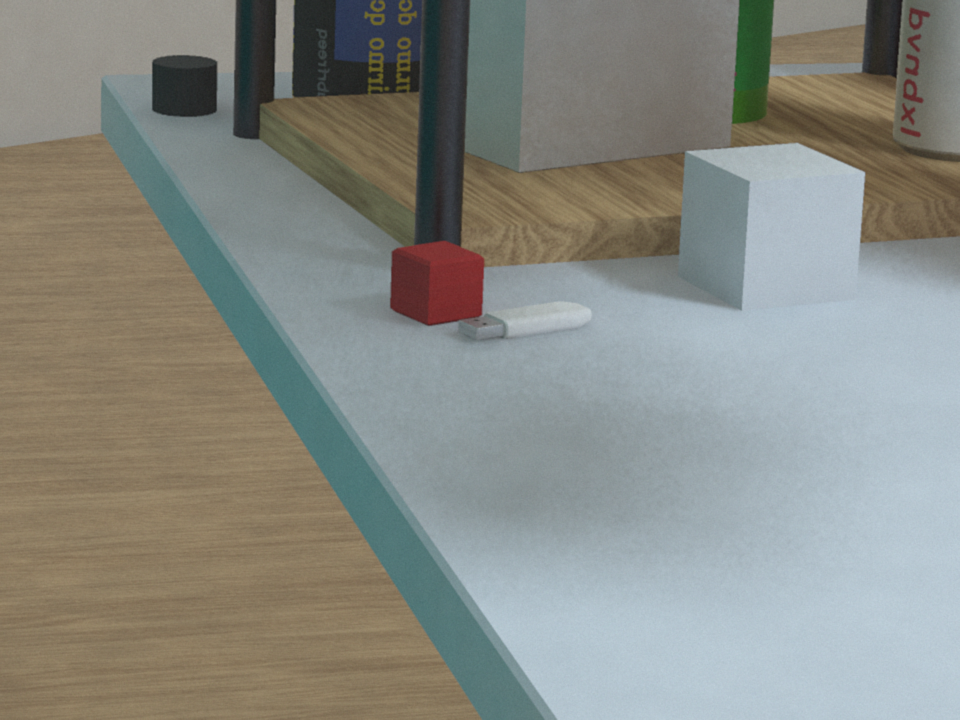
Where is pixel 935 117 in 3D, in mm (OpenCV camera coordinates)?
(195, -104, 1438)

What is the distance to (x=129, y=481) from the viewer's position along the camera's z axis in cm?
301.3

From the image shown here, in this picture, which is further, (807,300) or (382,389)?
(807,300)

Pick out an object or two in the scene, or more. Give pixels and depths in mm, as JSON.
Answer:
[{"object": "cap", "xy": [184, 85], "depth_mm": 1540}, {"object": "cube", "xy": [770, 226], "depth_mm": 1261}]

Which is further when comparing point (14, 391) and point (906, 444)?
point (14, 391)

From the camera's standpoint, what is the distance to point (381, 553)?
1068mm

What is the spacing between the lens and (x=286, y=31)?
14.691 feet

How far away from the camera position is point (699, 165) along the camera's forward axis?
4.218 ft

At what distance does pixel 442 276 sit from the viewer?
1226mm

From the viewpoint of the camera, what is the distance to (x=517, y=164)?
1393 millimetres

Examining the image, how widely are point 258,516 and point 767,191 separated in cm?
171.9

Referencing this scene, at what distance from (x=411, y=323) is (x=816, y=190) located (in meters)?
0.164

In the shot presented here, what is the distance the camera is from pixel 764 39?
1.499 metres

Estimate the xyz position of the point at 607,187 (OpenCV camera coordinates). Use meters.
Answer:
(0.052, -0.071, 1.377)

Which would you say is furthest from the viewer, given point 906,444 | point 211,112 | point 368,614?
point 368,614

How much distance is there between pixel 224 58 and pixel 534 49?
10.079 feet

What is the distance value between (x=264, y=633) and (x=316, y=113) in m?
1.232

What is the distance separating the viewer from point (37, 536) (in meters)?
2.866
